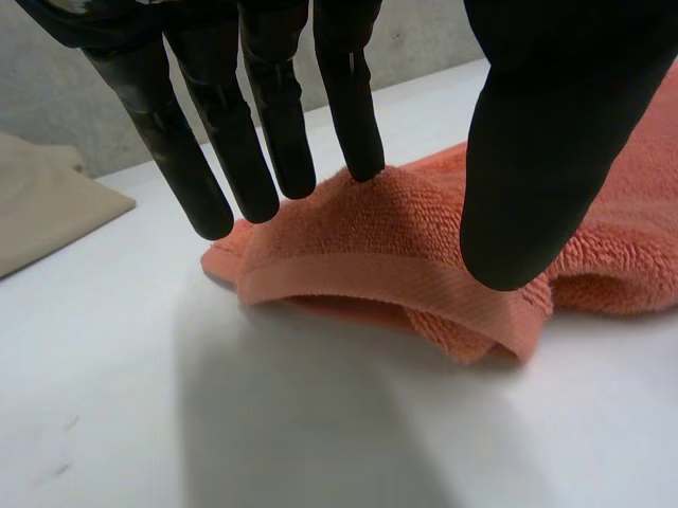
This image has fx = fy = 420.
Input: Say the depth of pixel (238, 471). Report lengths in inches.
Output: I'd say 5.3 in.
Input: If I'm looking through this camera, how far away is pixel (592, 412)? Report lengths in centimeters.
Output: Its depth is about 12.5 cm.
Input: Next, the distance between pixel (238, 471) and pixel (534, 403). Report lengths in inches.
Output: The distance is about 3.9 in.
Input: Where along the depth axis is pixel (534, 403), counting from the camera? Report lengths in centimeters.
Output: That's 13.2 cm.
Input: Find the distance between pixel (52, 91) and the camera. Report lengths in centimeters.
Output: That's 58.3 cm.
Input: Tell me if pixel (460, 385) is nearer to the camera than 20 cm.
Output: yes
